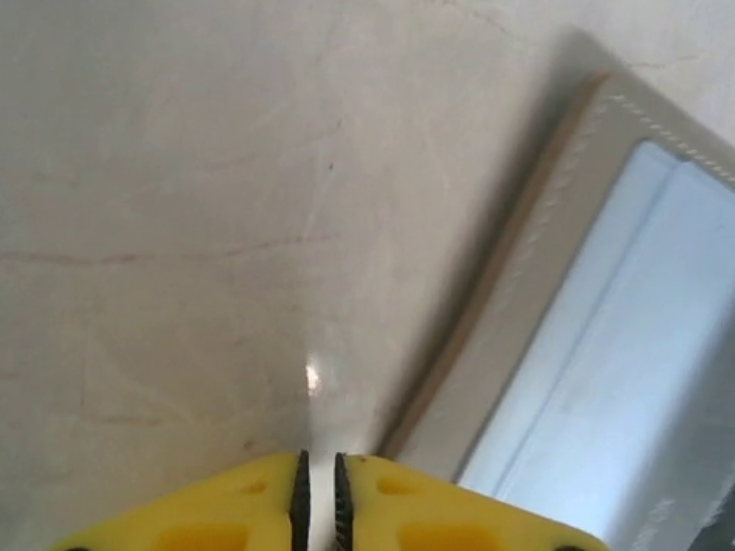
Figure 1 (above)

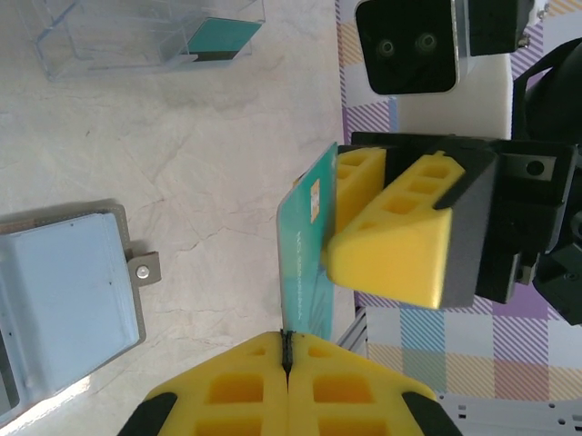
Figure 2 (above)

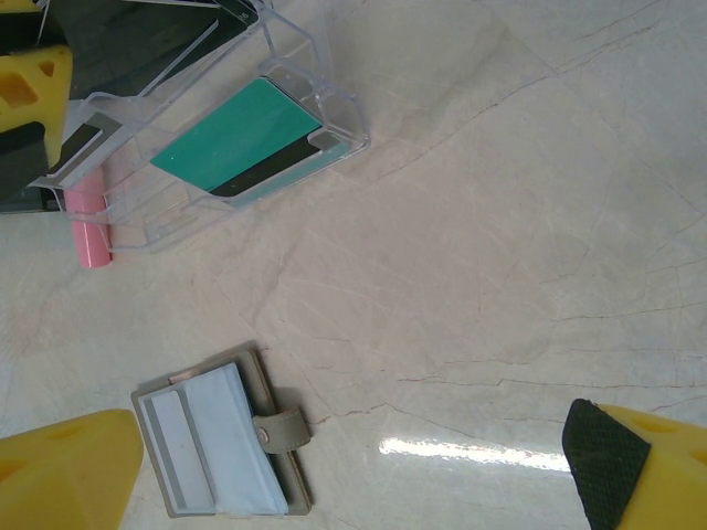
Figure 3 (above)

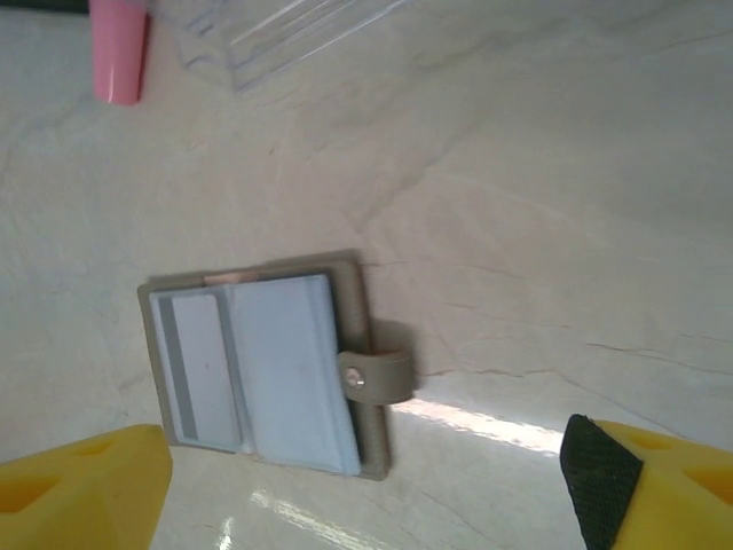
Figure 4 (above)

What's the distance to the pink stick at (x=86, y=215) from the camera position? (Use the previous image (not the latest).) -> 0.322 metres
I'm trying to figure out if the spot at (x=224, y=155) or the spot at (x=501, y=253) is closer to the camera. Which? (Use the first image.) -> The spot at (x=224, y=155)
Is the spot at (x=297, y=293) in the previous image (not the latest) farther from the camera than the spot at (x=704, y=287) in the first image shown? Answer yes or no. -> Yes
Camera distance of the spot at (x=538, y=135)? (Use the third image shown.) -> 0.162 metres
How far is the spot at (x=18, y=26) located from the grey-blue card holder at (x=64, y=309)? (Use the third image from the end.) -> 0.163 metres
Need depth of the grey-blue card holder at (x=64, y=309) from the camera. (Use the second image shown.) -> 0.208 metres
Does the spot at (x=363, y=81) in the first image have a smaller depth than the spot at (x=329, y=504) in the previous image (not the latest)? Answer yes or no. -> Yes
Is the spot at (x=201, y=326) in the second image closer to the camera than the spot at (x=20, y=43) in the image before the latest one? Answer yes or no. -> No
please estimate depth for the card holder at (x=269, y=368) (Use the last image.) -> 0.224 metres
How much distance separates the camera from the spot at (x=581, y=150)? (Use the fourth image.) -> 0.151 metres
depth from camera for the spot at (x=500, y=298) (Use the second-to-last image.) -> 0.179 metres
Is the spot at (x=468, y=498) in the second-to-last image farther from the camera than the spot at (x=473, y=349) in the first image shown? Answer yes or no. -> Yes
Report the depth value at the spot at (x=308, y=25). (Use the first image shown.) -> 0.071 metres
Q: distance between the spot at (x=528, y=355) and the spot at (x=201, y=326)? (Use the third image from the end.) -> 0.646 metres
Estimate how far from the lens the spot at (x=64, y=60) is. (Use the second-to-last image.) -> 0.143 metres
